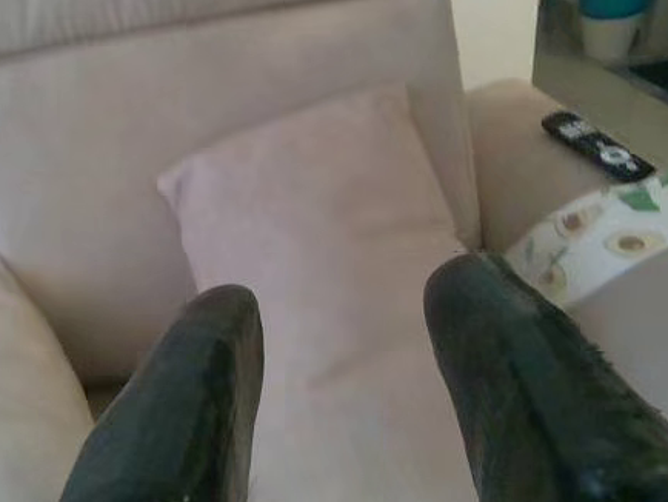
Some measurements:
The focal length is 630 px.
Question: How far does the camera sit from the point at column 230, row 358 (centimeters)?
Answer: 7.4 cm.

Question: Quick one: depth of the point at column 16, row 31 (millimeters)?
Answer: 621 mm.

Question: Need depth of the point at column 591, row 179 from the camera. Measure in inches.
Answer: 28.7 in.

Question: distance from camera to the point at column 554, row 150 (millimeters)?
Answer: 793 mm.

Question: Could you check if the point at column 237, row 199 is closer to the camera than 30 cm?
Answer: No.

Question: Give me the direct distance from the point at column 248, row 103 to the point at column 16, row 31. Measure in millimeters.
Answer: 252 mm.

